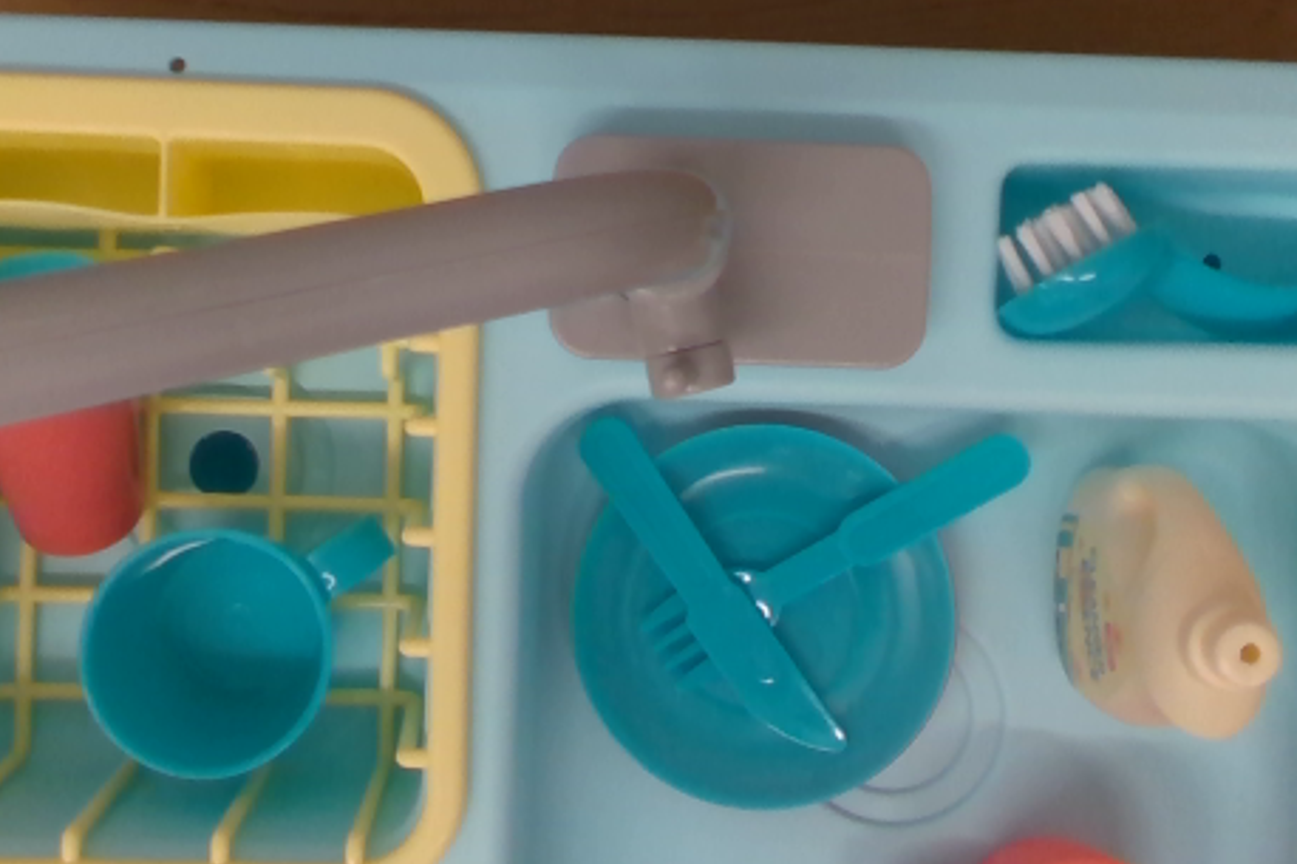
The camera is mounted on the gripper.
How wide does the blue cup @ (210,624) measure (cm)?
5.8 centimeters
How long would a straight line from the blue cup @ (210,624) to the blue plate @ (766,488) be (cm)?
14.5 centimeters
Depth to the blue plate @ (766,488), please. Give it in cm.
44.6 centimeters
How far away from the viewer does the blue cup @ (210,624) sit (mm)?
438 millimeters
